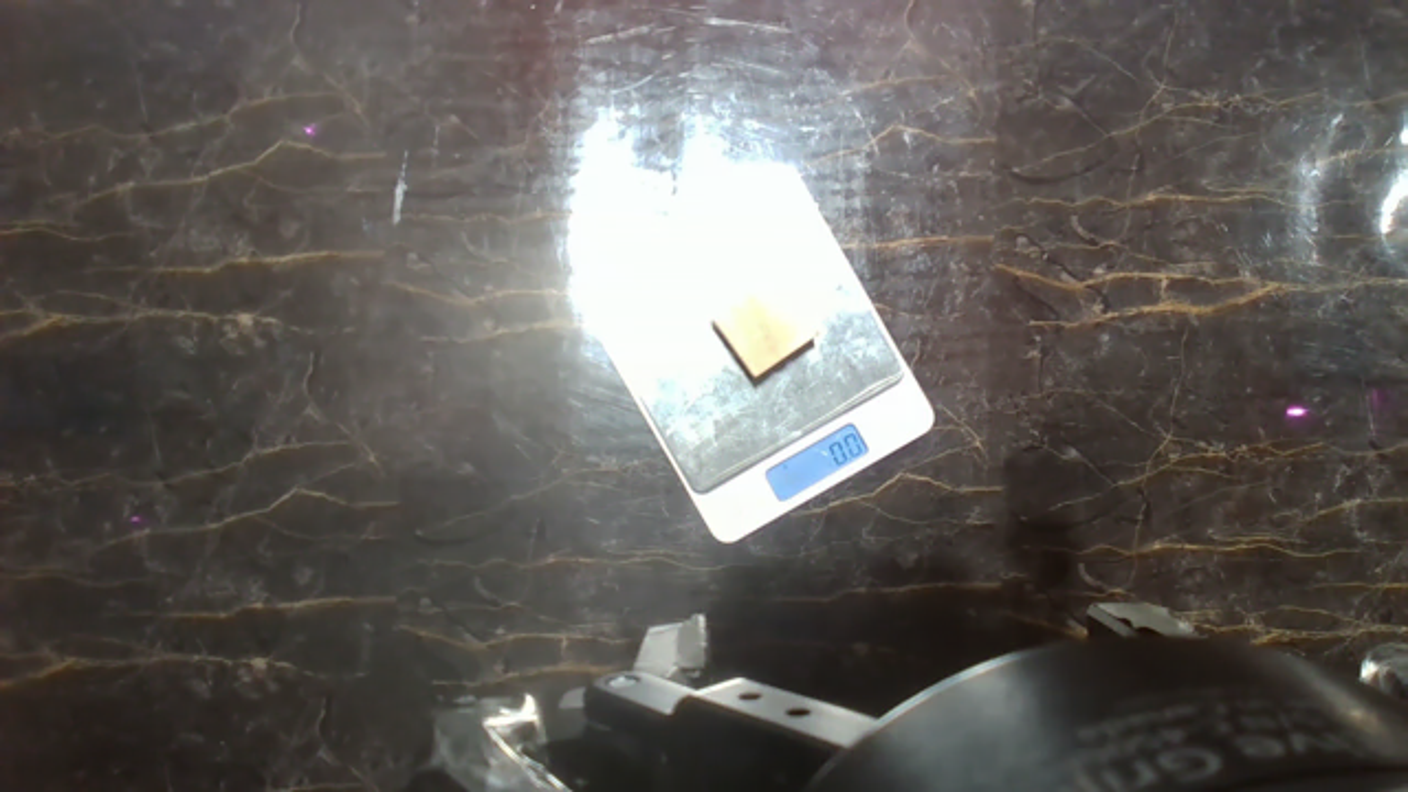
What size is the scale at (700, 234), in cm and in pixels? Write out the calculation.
Physical size ~ 17.4 cm
Edges: (622, 128), (827, 487)
Size in the image = sqrt((827 - 622)**2 + (487 - 128)**2) = 413 px
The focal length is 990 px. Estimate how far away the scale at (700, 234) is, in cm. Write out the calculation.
Depth = focal length * physical size / size in the image = 990 * 17.4 / 413 = 41.7 cm
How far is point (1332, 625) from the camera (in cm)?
42.2
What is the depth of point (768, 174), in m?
0.42
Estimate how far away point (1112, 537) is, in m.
0.42
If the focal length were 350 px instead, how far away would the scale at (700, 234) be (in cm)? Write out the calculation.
Depth = focal length * physical size / size in the image = 350 * 17.4 / 413 = 14.7 cm
